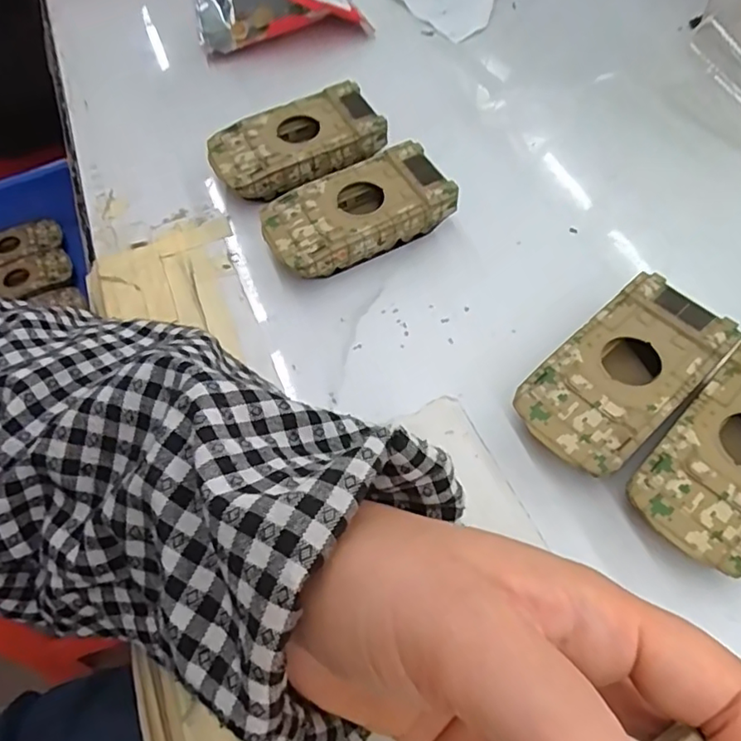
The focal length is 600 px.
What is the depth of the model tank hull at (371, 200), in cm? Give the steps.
Edges: (275, 256), (450, 180)
Actual size ≈ 10.1 cm
Size in pixels = √((450 − 275)² + (256 − 180)²) = 191 px
Distance = focal length × actual size ÷ size in pixels = 600 × 10.1 ÷ 191 = 31.7 cm
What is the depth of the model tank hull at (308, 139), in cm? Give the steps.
Edges: (216, 175), (371, 107)
Actual size ≈ 9.8 cm
Size in pixels = √((371 − 216)² + (175 − 107)²) = 169 px
Distance = focal length × actual size ÷ size in pixels = 600 × 9.8 ÷ 169 = 34.8 cm
